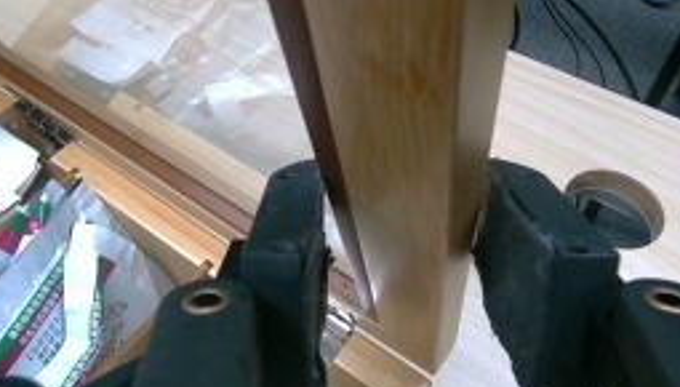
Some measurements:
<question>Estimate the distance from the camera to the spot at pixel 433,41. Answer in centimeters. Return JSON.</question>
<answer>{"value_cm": 5.9}</answer>
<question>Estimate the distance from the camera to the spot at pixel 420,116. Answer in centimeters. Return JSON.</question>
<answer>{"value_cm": 7.0}</answer>
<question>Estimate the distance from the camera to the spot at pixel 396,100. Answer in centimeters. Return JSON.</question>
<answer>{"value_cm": 7.0}</answer>
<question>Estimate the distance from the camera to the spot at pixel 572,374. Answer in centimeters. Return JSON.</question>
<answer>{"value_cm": 7.8}</answer>
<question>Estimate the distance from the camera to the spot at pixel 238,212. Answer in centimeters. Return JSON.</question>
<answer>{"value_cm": 19.8}</answer>
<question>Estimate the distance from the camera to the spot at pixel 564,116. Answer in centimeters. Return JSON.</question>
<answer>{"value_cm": 33.7}</answer>
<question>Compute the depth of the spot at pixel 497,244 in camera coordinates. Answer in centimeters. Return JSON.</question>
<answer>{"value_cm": 9.0}</answer>
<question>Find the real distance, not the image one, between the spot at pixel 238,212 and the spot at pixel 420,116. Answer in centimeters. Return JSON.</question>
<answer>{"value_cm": 13.6}</answer>
